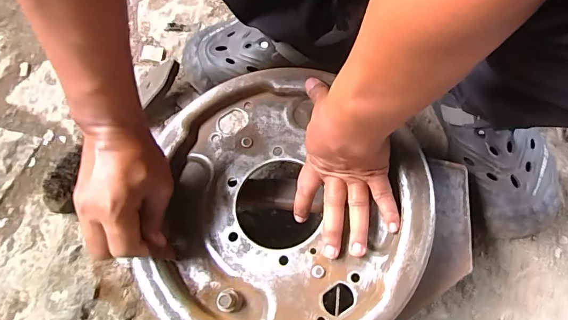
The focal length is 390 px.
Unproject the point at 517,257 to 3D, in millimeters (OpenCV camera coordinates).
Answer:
(282, 117, 430)

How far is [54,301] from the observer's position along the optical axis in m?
0.49

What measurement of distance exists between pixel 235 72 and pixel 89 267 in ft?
0.95

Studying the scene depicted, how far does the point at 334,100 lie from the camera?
27.4 centimetres

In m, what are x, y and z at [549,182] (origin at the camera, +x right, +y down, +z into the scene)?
(0.299, 0.025, 0.398)

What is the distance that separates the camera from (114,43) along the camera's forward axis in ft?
1.11

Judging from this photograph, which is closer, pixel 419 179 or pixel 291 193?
pixel 419 179

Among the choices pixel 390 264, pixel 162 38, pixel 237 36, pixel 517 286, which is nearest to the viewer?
pixel 390 264

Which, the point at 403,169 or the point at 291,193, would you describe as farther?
the point at 291,193

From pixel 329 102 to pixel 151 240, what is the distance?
0.21 m

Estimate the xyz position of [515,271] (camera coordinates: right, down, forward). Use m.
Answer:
(0.277, 0.133, 0.427)

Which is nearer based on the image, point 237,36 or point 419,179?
point 419,179

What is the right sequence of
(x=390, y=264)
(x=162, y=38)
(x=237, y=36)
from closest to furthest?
(x=390, y=264), (x=237, y=36), (x=162, y=38)

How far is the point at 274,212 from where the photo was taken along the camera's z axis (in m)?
0.50

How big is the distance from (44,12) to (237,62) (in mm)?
239

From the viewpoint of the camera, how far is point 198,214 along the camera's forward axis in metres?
0.42

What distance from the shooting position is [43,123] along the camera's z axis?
590 millimetres

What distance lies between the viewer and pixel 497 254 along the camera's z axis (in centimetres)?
43.3

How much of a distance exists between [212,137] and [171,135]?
4.1 cm

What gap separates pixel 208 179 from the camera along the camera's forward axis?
0.43 m

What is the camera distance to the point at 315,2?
430 millimetres

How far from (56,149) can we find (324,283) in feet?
1.37

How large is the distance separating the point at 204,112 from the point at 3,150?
300mm
